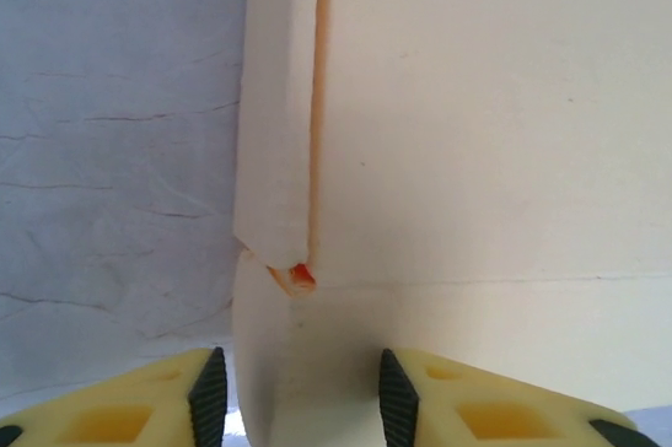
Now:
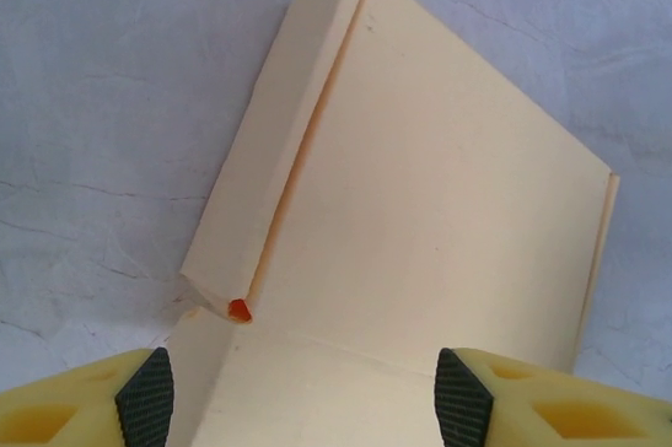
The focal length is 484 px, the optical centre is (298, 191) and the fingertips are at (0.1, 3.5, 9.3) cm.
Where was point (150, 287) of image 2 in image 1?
[219, 225]
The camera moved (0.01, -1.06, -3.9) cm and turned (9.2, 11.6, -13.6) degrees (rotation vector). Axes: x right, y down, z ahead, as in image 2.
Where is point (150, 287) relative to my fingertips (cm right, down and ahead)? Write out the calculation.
Same point in image 1: (219, 225)
Lens distortion: small
Without the rotation = (219, 225) rotated by (-9.2, -11.6, 13.6) degrees = (95, 275)
Shift in x = 95 - 150 = -55 px
Pixels from centre = 95 - 298 = -203 px
Depth = (focal length * move right - pixels from centre * move ahead) / shift = (484 * 0.01 - (-203) * (-3.9)) / (-55) = (4.84 - 791.7) / (-55) = -786.86 / (-55) = 14.3 cm
Right of the camera = (x - centre x) * depth / focal length = (150 - 298) * 14.3 / 484 = -4.4 cm
Down from the camera = (y - centre y) * depth / focal length = (287 - 191) * 14.3 / 484 = 2.8 cm
From the fingertips = (right, down, depth) - fingertips = (-4.4, 2.8, 14.3) - (0.1, 3.5, 9.3) = (-4.5, -0.7, 5.0) cm
Between the fingers? no
